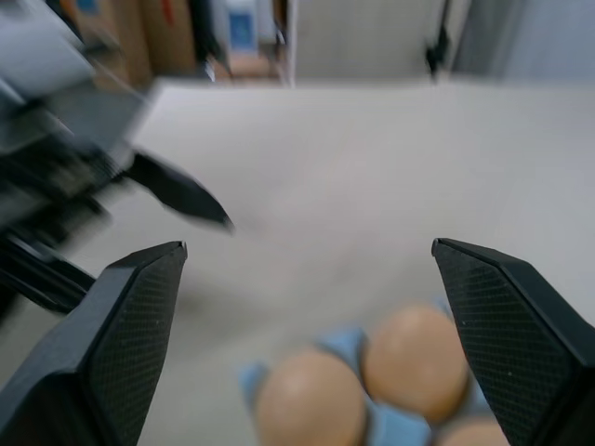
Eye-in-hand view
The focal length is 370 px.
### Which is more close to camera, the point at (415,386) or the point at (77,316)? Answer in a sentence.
The point at (77,316) is the nearer one.

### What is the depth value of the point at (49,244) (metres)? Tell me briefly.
About 0.173 m from the camera.

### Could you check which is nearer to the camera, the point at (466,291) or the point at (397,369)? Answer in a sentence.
It's the point at (466,291).

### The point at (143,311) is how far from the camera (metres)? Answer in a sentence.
The point at (143,311) sits about 0.073 m away.

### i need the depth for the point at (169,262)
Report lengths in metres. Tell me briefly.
Estimated at 0.089 m.

